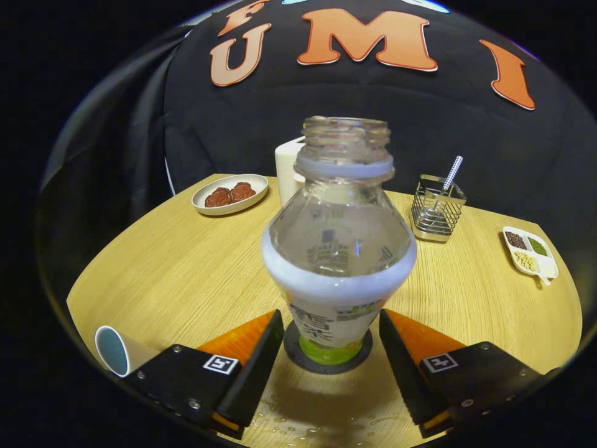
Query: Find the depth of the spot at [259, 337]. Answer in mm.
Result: approximately 104 mm
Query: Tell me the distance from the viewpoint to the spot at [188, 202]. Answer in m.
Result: approximately 0.531 m
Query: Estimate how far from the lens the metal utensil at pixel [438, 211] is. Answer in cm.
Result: approximately 27.5 cm
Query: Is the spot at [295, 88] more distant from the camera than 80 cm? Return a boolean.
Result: false
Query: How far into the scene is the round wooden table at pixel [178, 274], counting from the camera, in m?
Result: approximately 0.285 m
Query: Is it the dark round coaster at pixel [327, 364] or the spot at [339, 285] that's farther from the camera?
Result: the dark round coaster at pixel [327, 364]
